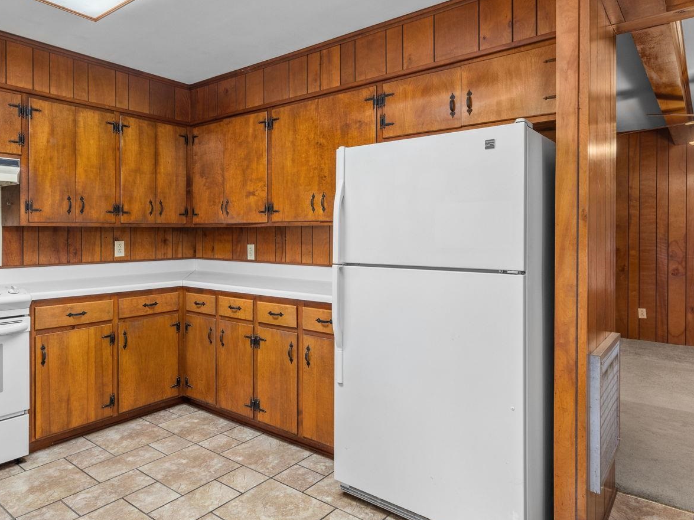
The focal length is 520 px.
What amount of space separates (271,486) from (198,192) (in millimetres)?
2285

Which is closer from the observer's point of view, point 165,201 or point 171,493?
point 171,493

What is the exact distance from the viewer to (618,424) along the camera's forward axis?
287cm

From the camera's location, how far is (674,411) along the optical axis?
13.7ft

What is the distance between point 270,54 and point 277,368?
6.76ft

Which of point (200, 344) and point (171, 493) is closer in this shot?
point (171, 493)

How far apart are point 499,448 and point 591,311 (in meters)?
0.65

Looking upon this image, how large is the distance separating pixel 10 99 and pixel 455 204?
8.76 ft

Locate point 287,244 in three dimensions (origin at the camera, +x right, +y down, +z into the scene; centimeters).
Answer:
(-46, -12, 382)

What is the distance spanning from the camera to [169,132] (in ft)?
12.7

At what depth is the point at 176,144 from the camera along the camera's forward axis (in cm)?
392

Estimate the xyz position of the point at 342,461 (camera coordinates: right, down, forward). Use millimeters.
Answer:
(-40, 975, 2572)

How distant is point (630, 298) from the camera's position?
6798 mm

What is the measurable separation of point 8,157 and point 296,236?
1949 mm

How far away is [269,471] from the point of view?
283 centimetres

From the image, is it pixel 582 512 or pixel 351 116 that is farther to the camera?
pixel 351 116

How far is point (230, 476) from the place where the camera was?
274 centimetres

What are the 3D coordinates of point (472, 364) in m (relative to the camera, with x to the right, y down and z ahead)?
(0.48, 0.41, 2.16)

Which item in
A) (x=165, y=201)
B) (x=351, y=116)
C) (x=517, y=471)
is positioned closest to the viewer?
(x=517, y=471)

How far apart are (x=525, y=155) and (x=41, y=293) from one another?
2672 mm

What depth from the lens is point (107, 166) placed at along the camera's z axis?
11.1 ft

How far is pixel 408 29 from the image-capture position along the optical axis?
9.49ft

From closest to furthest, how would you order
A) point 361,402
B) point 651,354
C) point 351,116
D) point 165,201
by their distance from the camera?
point 361,402
point 351,116
point 165,201
point 651,354
